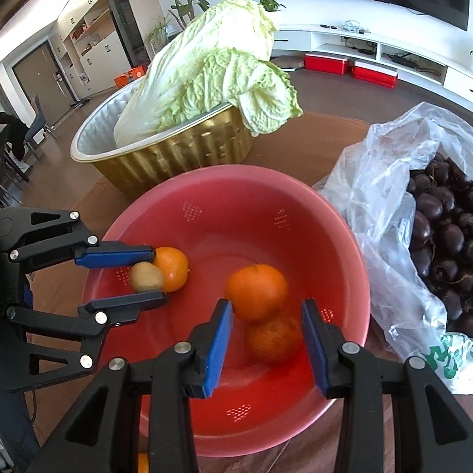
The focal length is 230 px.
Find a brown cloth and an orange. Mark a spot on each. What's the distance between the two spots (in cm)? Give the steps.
Brown cloth: at (305, 150), depth ≈ 25.4 cm
Orange: at (257, 289), depth ≈ 12.4 cm
Gap across the image ≈ 14.9 cm
Depth gap = 25.4 - 12.4 = 13.0 cm
Total distance = √(gap across the image² + depth gap²) = √(14.9² + 13.0²) = 19.8 cm
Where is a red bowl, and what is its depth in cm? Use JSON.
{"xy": [231, 218], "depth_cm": 18.6}
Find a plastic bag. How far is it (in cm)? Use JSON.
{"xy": [367, 181], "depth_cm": 13.6}
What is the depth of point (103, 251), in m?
0.125
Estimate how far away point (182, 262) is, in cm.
17.1
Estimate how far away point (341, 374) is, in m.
0.068
